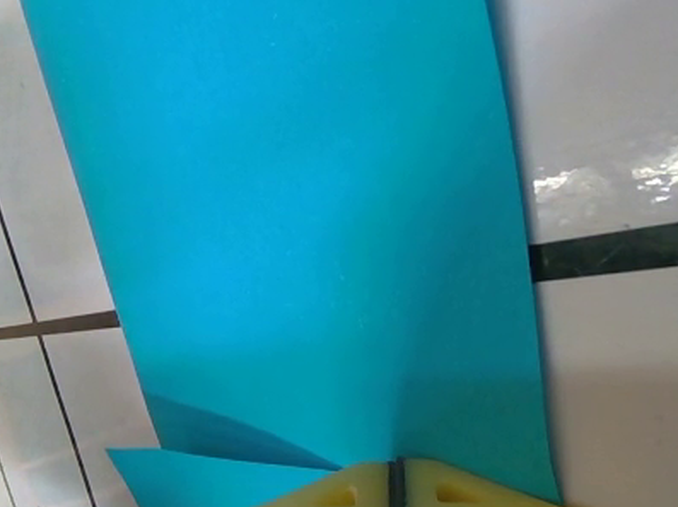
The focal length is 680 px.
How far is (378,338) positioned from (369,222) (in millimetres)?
16

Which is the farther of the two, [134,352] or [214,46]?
[134,352]

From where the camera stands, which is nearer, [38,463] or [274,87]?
[274,87]

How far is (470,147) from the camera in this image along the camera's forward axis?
0.071 meters

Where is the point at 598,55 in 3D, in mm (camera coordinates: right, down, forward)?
(24, -18, 59)

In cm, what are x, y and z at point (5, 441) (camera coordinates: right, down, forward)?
(-12.5, 7.1, 26.3)

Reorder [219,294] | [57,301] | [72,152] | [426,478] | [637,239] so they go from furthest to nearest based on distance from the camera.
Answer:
[57,301] → [72,152] → [219,294] → [426,478] → [637,239]

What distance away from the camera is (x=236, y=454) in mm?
126

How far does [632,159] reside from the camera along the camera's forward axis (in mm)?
59

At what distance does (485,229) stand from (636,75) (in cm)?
2.2

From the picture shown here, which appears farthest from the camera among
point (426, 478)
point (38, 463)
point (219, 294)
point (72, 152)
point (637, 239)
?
point (38, 463)

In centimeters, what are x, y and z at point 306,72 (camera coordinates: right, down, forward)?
(-0.4, -2.3, 8.6)

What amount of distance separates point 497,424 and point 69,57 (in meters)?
0.108

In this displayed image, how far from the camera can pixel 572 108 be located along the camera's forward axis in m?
0.062

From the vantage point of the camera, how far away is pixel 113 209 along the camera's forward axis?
0.451 feet

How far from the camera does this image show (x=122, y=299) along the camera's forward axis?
14.6cm

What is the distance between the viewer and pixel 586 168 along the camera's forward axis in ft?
0.206

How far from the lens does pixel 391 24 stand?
7.4 cm

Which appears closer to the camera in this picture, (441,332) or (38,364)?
(441,332)

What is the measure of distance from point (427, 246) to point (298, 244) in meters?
0.024

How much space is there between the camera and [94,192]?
142 mm

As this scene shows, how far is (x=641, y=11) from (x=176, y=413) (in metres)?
0.117
